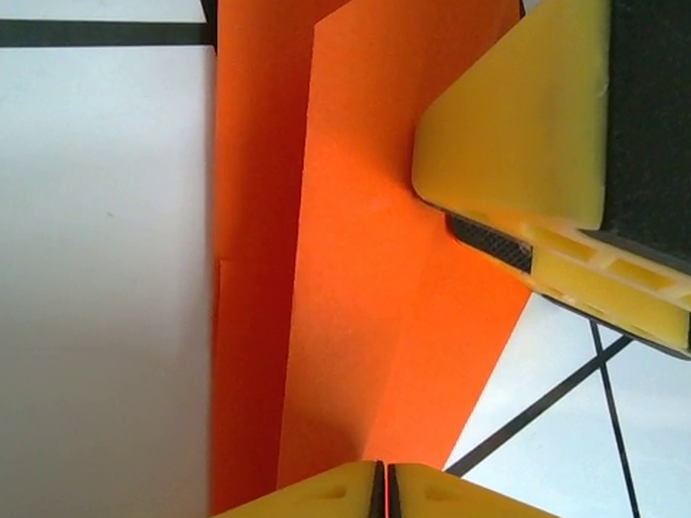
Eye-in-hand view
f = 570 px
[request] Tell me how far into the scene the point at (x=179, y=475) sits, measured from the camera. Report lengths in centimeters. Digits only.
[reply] 9.1
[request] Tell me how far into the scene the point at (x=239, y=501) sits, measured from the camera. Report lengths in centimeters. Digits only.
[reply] 9.6
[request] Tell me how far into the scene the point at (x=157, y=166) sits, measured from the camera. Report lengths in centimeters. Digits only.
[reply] 9.5
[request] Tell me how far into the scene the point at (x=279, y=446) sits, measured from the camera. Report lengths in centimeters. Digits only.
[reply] 9.9
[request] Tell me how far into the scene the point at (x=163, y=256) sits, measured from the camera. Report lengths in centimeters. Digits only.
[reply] 9.4
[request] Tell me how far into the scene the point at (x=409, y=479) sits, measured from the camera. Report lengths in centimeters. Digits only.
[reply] 8.1
